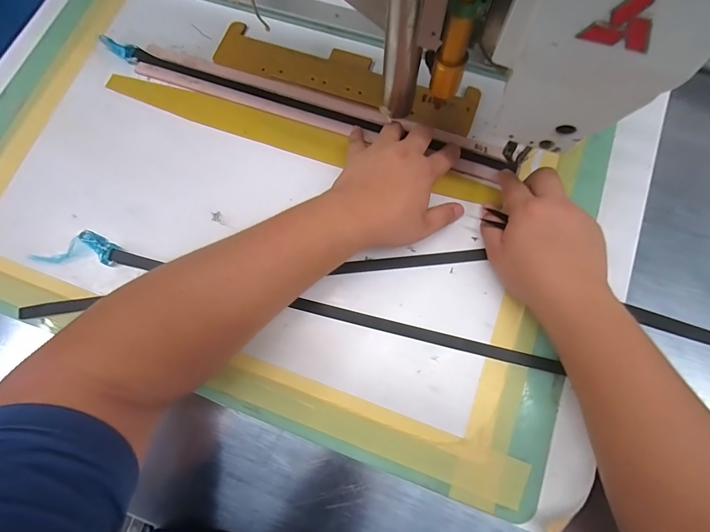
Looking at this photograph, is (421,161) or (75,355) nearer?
(75,355)

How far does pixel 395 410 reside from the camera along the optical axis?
1.098 ft

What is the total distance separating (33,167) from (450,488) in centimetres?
55.7

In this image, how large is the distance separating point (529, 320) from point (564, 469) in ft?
0.434

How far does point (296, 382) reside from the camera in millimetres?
335

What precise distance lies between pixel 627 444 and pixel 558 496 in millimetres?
87

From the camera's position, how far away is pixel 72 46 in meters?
0.453

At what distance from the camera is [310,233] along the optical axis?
281 mm

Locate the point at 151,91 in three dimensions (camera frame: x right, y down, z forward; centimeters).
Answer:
(-24.7, -21.2, 43.3)

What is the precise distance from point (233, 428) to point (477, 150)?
0.388 metres

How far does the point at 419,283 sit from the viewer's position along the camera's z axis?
0.370 metres

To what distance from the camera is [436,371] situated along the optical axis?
34.4 centimetres

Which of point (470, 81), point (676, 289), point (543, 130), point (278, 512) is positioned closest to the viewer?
point (543, 130)

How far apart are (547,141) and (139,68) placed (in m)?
0.470

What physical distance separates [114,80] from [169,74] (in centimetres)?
7.2

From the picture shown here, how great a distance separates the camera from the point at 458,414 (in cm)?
33.5

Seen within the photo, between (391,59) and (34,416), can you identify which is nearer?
(34,416)

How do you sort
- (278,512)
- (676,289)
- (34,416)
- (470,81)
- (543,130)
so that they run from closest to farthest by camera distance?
1. (34,416)
2. (543,130)
3. (278,512)
4. (676,289)
5. (470,81)

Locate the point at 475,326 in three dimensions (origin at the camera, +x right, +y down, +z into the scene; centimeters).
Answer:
(11.9, 6.0, 35.4)

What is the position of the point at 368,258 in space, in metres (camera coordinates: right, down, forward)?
(0.015, -0.008, 0.377)

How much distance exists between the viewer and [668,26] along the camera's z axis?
19.0 cm

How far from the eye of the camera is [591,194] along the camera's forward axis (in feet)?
1.261
